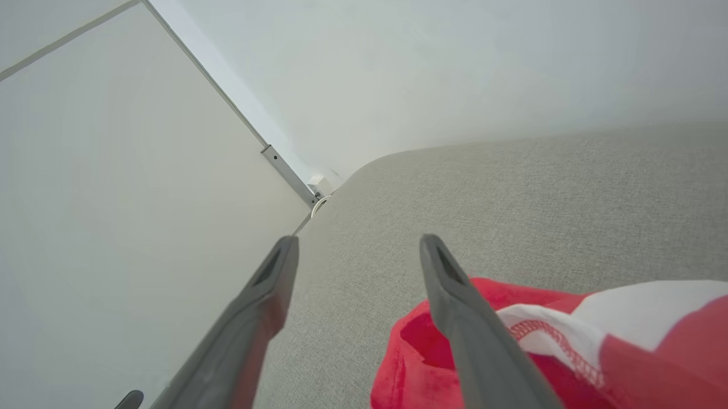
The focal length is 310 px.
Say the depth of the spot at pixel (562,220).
205 millimeters.
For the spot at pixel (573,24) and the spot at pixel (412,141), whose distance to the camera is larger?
The spot at pixel (412,141).
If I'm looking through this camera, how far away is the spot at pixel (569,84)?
405 millimeters.
